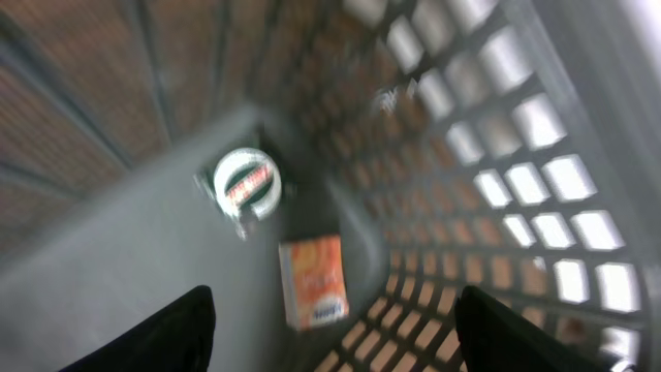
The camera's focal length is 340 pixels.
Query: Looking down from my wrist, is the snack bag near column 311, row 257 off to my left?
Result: yes
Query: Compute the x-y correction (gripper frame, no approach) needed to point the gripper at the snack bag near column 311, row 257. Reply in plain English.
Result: To line the gripper up with the snack bag near column 311, row 257 in its own frame, it should move 1.9 centimeters left and 11.8 centimeters down.
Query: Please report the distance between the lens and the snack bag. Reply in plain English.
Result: Along the camera's viewing axis, the snack bag is 30.2 centimeters out.
